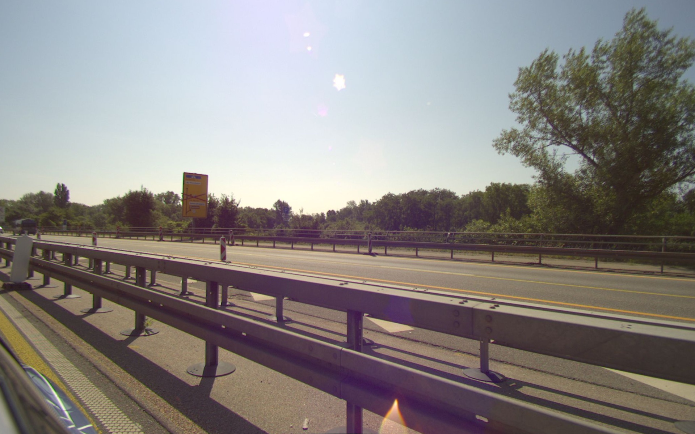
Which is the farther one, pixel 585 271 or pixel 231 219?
pixel 231 219

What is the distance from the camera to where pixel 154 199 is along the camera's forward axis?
53585mm

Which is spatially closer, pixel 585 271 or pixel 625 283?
pixel 625 283

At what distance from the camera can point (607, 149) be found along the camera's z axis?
18.9 metres

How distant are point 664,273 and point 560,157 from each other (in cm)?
1021

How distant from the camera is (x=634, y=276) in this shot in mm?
12322

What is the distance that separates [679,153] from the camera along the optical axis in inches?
670

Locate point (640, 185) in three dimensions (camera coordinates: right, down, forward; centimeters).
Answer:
(1509, -148, 1827)

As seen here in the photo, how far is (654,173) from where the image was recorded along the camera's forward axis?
1878cm

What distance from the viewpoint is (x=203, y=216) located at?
43414 mm

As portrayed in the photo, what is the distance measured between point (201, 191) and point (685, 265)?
139 feet

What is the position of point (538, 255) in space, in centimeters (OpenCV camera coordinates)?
(1007, 198, 1850)

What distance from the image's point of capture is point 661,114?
1728cm

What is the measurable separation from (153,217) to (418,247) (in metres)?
45.5

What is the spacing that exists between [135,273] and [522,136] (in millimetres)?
21789

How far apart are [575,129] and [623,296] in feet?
48.1

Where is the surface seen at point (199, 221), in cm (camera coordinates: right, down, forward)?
(-1816, 65, 4591)

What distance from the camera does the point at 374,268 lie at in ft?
47.2

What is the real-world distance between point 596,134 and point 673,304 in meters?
14.1

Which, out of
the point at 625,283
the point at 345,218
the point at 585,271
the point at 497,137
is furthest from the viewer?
the point at 345,218

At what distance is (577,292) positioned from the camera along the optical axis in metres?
9.62

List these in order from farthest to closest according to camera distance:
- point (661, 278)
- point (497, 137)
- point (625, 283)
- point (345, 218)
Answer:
point (345, 218)
point (497, 137)
point (661, 278)
point (625, 283)
